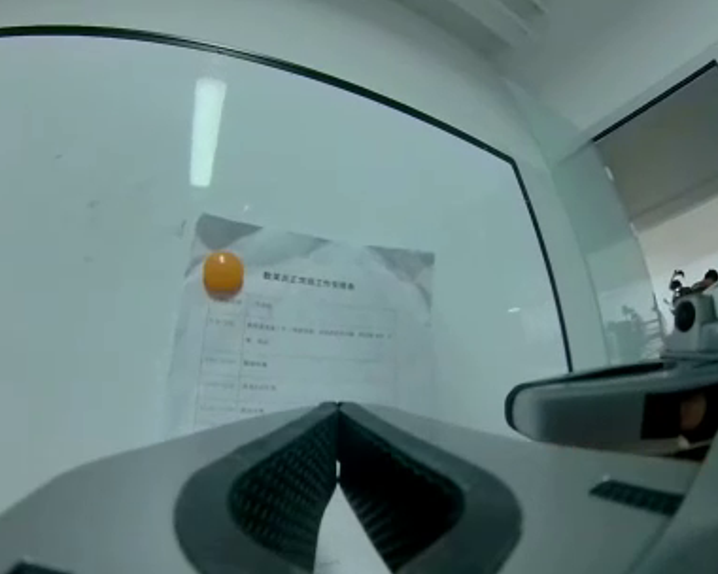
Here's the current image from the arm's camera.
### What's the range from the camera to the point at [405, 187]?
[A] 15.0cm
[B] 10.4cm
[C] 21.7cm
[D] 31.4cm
D

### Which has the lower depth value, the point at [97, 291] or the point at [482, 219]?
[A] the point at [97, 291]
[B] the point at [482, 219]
A

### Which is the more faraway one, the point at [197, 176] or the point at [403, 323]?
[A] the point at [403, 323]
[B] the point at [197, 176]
A

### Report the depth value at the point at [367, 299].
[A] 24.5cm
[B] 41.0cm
A

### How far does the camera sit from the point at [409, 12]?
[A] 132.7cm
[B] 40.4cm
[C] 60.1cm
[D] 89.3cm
A

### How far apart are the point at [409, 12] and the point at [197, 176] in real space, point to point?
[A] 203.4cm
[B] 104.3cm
A

